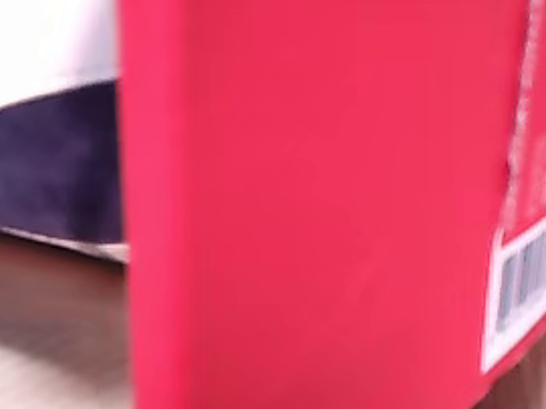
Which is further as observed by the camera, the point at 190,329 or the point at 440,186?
the point at 440,186

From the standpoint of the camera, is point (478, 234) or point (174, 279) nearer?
point (174, 279)

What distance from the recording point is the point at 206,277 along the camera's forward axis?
7.0 centimetres

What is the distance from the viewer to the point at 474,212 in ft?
0.372

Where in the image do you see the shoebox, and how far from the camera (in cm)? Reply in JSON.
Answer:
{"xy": [317, 166], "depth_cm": 8.0}

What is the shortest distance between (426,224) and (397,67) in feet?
0.068

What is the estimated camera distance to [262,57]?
71mm

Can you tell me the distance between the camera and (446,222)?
10.7 cm

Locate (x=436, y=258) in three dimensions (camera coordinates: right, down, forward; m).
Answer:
(0.019, 0.006, 0.106)

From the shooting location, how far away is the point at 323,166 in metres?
0.081

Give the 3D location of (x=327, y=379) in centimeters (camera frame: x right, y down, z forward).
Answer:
(0.5, 1.7, 8.9)

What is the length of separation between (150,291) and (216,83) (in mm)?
16

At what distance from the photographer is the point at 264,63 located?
7.1 centimetres

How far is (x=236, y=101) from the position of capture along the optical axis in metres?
0.069

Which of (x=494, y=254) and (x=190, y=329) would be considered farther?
(x=494, y=254)

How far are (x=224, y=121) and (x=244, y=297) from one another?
1.5 centimetres

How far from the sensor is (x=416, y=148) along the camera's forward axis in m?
0.095

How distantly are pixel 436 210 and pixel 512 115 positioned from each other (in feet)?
0.078
